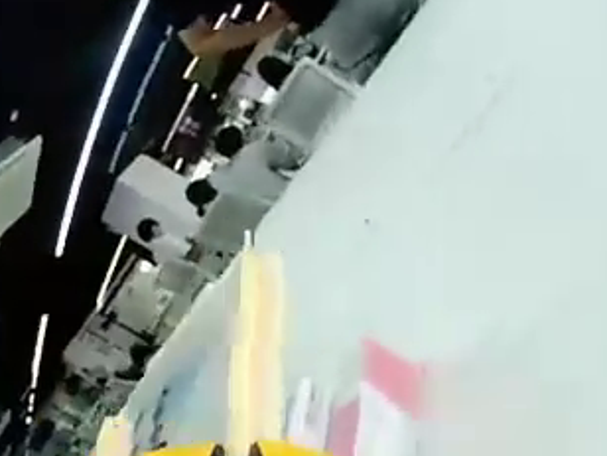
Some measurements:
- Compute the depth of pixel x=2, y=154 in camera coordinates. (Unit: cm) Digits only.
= 269.6
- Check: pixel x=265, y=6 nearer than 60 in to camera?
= yep
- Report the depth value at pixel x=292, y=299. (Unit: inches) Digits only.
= 22.3
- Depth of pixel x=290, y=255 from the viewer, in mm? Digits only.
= 704
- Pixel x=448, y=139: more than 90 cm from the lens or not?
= nope
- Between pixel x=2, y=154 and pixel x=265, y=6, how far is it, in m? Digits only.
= 2.898
